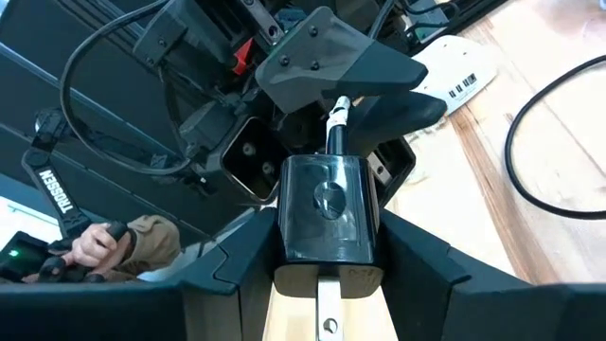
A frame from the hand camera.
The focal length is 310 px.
* **range the spot at (519, 209) to the spot at (62, 308) (mm):** 343
* **camera range to the spot at (335, 257) (mm):** 83
* **less depth (the spot at (519, 209) vs the spot at (62, 308)):** spot at (62, 308)
